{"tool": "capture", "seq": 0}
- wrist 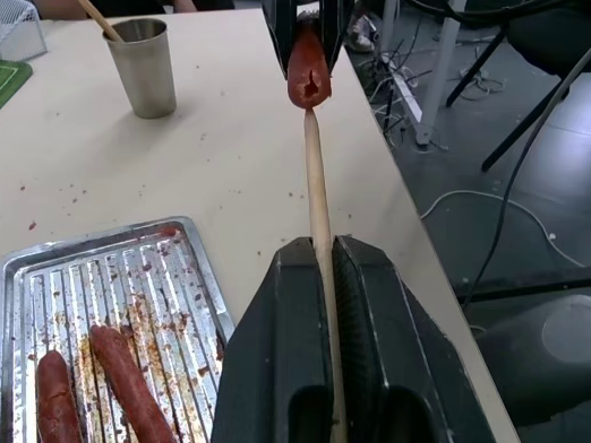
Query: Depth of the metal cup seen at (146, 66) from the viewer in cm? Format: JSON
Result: {"estimate_cm": 44.5}
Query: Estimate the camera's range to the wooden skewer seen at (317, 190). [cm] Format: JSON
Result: {"estimate_cm": 11.2}
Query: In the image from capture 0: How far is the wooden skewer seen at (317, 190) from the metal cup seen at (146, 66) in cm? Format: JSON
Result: {"estimate_cm": 39.5}
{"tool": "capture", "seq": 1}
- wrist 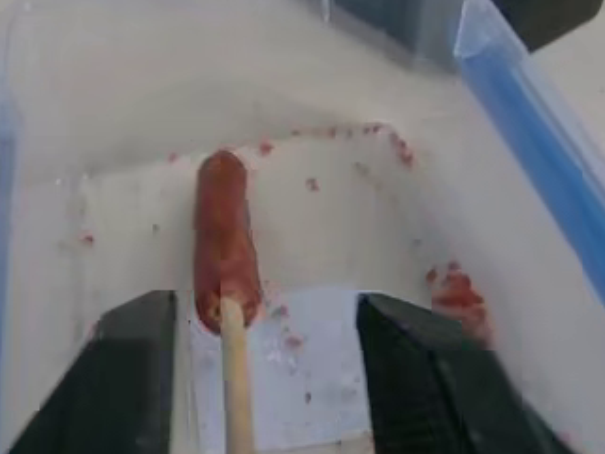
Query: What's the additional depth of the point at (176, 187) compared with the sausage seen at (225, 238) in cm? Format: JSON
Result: {"estimate_cm": 8.1}
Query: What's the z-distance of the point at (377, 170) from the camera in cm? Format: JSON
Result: {"estimate_cm": 27.1}
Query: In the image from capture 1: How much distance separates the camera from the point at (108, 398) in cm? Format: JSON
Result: {"estimate_cm": 6.8}
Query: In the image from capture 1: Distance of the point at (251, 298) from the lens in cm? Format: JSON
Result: {"estimate_cm": 17.2}
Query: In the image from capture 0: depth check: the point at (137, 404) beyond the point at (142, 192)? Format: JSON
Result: {"estimate": false}
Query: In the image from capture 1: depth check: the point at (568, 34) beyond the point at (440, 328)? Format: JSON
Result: {"estimate": true}
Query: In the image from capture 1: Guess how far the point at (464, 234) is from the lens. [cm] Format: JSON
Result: {"estimate_cm": 24.8}
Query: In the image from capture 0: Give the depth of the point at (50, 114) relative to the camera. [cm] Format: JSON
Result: {"estimate_cm": 49.4}
